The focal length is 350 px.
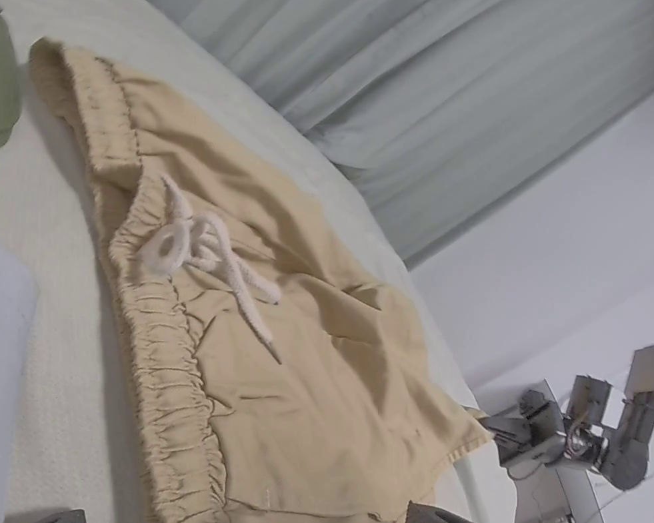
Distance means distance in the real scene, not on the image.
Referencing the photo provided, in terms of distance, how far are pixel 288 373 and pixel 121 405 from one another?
11.8cm

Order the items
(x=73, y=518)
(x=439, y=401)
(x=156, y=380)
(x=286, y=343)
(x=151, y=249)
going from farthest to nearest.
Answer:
1. (x=439, y=401)
2. (x=286, y=343)
3. (x=151, y=249)
4. (x=156, y=380)
5. (x=73, y=518)

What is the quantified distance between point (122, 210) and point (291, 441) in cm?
14.6

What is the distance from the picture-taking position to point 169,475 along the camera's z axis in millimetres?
87

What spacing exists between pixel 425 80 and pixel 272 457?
1571mm

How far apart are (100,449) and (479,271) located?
2.374 metres

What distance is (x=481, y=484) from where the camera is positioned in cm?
51.9

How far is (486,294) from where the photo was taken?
7.114ft

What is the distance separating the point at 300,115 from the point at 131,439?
139.7 cm

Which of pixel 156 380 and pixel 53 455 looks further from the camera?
pixel 156 380

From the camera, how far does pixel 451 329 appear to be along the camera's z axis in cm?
221.0

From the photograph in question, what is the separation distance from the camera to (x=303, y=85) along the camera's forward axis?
1276mm

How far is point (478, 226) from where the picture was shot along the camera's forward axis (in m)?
2.270

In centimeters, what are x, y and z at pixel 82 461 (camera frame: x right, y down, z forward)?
(-7.2, 5.8, 7.5)

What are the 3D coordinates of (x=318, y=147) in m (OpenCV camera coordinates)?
(-0.025, -0.474, 1.468)

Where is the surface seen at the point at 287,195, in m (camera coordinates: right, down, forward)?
(-0.028, -0.049, 0.256)

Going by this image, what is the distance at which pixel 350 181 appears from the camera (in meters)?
1.698

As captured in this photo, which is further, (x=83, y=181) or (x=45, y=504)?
(x=83, y=181)

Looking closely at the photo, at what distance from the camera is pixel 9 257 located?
82 mm

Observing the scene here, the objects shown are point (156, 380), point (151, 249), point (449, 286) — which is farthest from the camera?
point (449, 286)

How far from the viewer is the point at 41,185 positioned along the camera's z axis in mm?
131

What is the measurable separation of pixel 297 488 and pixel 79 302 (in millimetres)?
125

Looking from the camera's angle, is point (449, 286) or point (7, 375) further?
point (449, 286)
